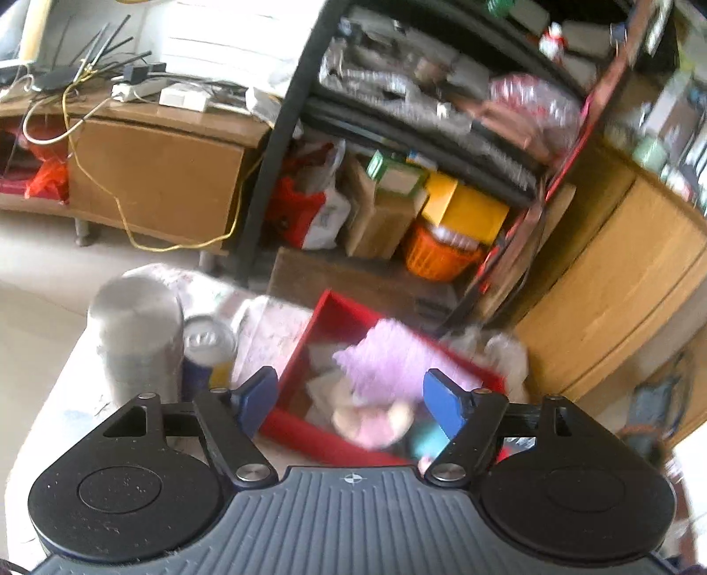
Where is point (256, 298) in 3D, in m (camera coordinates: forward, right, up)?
(0.449, -0.133, 0.000)

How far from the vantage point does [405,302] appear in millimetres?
606

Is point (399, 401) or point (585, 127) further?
point (585, 127)

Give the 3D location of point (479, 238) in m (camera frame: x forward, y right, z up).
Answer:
(0.770, 0.314, 0.150)

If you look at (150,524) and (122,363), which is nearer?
(150,524)

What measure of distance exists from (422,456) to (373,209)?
0.560 m

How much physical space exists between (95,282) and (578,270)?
4.073 feet

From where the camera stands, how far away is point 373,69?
45.7 centimetres

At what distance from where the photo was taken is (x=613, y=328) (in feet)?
1.966

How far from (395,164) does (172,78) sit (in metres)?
0.556

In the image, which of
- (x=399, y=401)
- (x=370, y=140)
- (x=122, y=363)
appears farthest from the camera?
(x=370, y=140)

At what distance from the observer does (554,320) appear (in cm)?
79.4

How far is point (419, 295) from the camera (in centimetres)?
83.8

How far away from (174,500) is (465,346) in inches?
31.18

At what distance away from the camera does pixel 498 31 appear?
38.5cm

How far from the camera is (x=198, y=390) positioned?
253mm

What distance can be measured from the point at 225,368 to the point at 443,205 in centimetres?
61.2

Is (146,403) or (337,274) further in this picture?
(337,274)

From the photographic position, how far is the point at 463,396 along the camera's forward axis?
0.364 feet

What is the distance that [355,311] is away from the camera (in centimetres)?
42.5

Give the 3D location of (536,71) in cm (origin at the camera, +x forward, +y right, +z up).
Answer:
(43.1, 33.9, 41.9)

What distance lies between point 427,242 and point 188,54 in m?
0.827

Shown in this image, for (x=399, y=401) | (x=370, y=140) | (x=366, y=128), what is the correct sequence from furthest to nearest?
(x=370, y=140) > (x=366, y=128) > (x=399, y=401)
